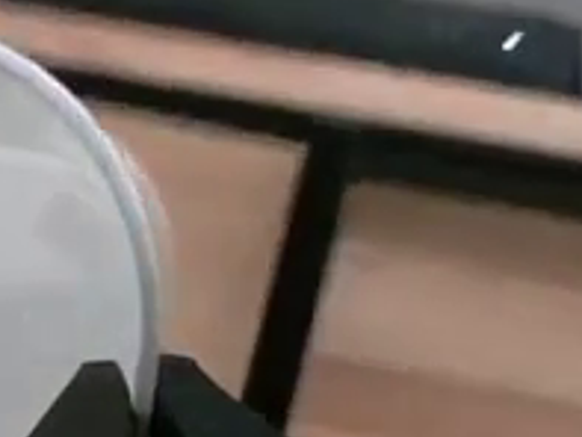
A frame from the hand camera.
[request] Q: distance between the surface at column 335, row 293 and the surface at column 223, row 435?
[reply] 29.5 centimetres
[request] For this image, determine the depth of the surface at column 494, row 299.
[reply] 37.9 centimetres
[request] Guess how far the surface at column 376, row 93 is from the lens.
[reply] 39.4 centimetres
